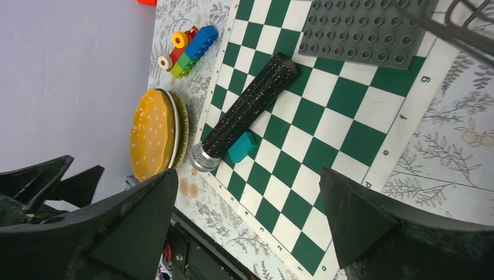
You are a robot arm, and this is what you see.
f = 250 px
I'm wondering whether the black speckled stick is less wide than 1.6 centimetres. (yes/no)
no
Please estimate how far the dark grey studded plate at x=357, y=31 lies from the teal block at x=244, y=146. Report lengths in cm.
20.3
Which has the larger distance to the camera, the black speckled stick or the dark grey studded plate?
black speckled stick
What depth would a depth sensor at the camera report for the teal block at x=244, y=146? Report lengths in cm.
37.1
